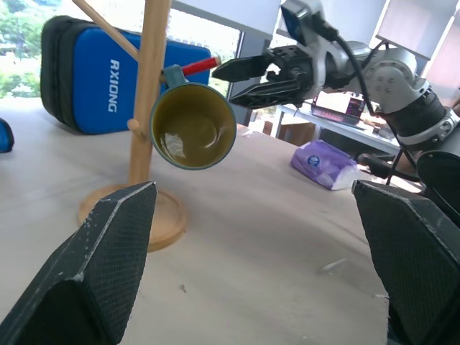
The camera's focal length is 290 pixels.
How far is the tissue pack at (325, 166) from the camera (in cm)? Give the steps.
Physical span ≈ 8.0 cm
Edge pixels: (316, 183), (336, 147)
Span in pixels = √((336 − 316)² + (183 − 147)²) = 41 px
Distance = focal length × physical span ÷ span in pixels = 290 × 8.0 ÷ 41 = 56.6 cm
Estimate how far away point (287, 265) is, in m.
0.309
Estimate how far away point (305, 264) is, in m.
0.317
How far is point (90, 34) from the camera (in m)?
0.404
